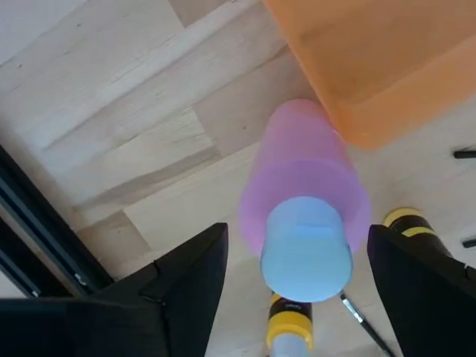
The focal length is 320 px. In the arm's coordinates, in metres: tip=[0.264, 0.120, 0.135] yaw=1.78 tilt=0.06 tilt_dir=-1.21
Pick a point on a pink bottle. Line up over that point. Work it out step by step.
Pink bottle: pixel (304, 202)
Spot straight below the gripper: (297, 237)
Offset right in the picture ≈ 0.002 m
Offset up in the picture ≈ 0.014 m
Picture right, in the arm's axes = (cos(yaw), sin(yaw)) = (cos(1.78), sin(1.78)) = (-0.208, 0.978)
Picture up, in the arm's axes = (-sin(yaw), cos(yaw)) = (-0.978, -0.208)
Move = offset right * picture right + offset up * picture up = 0.002 * (-0.208, 0.978) + 0.014 * (-0.978, -0.208) = (-0.014, -0.001) m
New position = tip + move = (0.264, 0.120) + (-0.014, -0.001) = (0.250, 0.119) m
Length of the move = sqrt((-0.014)^2 + (-0.001)^2) = 0.014 m
Lined up already (within 0.02 m)? 0.014 < 0.02, so yes
